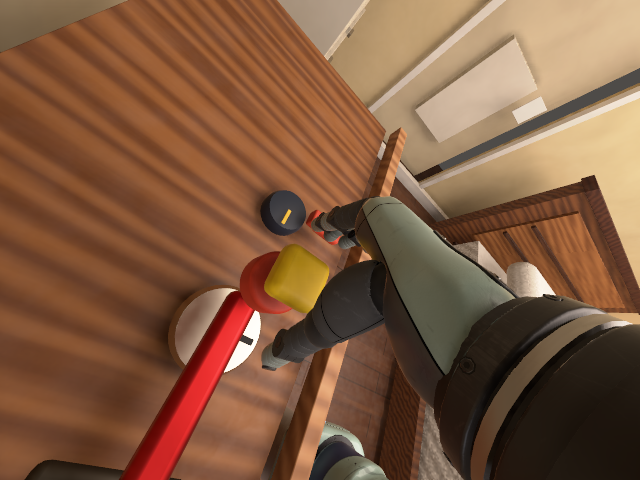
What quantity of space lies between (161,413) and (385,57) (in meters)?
2.228

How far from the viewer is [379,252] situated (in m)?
0.104

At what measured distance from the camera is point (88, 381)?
23.5cm

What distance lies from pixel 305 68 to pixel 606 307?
134.32 inches

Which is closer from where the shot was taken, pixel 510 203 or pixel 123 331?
pixel 123 331

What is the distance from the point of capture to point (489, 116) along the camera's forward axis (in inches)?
75.91

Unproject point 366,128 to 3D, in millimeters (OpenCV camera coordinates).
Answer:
(125, -300, 628)

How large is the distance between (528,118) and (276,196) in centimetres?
220.4

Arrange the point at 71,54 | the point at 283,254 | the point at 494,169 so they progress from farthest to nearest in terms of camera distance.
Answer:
1. the point at 494,169
2. the point at 71,54
3. the point at 283,254

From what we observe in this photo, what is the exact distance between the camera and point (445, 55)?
1.715 m

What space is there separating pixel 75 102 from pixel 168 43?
0.171m

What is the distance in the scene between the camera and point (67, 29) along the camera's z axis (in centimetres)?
28.8

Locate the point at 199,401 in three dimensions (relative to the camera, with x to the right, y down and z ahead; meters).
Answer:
(-0.107, 0.143, 0.207)

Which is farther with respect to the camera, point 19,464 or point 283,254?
point 19,464

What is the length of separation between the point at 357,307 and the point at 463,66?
2.342 meters

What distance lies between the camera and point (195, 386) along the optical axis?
0.208m

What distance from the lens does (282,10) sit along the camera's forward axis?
20.91 inches

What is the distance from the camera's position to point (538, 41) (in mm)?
1501

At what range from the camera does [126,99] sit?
30.9cm

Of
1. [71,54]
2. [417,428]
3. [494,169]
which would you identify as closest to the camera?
[71,54]

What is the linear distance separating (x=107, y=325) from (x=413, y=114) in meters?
2.486

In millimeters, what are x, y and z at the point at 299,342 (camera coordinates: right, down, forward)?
(-11, 56, 128)

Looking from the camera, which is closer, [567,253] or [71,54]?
[71,54]
